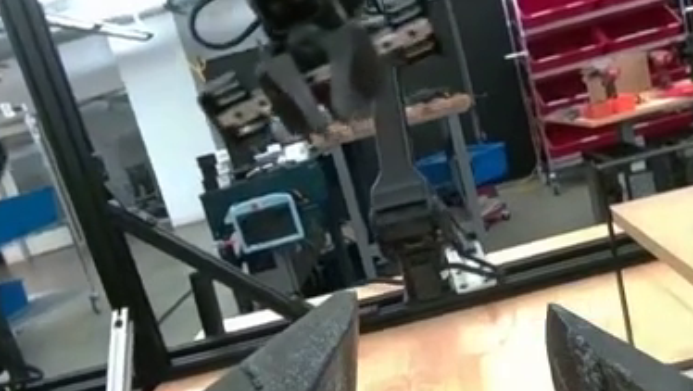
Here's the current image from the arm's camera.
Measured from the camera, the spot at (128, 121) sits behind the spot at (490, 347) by 15 ft.
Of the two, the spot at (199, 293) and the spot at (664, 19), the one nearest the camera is the spot at (199, 293).
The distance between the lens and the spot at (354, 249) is 10 ft.
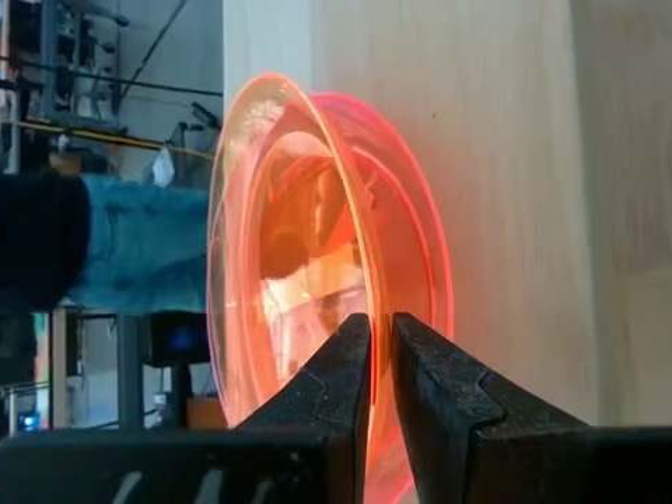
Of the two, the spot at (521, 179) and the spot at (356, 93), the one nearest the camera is the spot at (521, 179).
